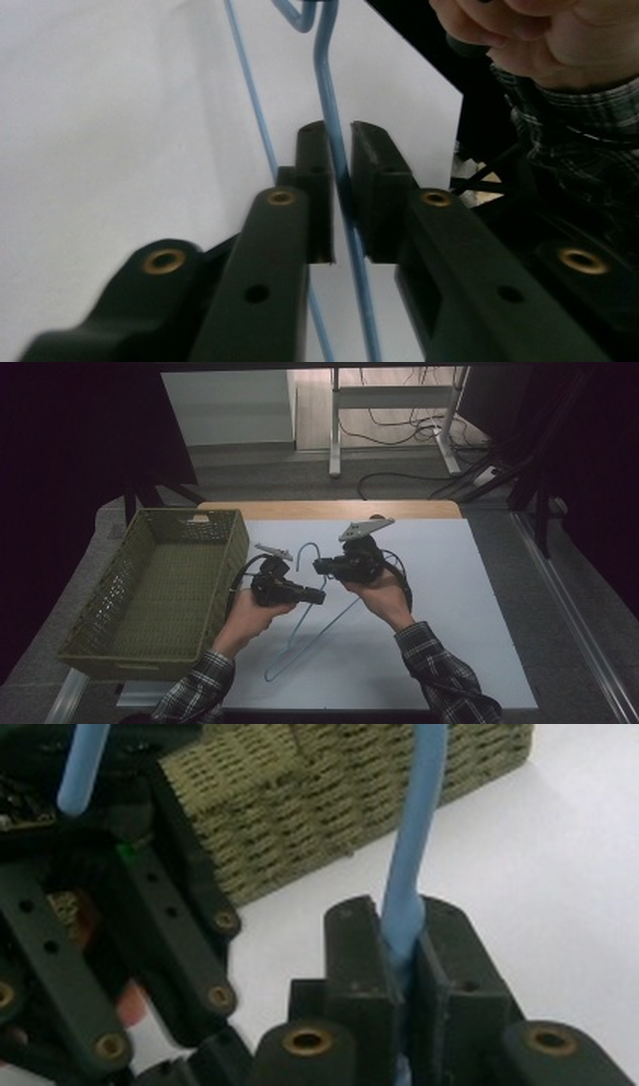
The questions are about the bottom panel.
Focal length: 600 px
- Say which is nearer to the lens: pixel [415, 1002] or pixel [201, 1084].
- pixel [415, 1002]
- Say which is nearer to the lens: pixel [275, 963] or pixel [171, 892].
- pixel [171, 892]
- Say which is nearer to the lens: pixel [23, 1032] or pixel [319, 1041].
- pixel [319, 1041]
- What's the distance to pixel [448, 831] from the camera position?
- 0.355 m
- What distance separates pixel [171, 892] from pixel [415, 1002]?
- 0.084 m
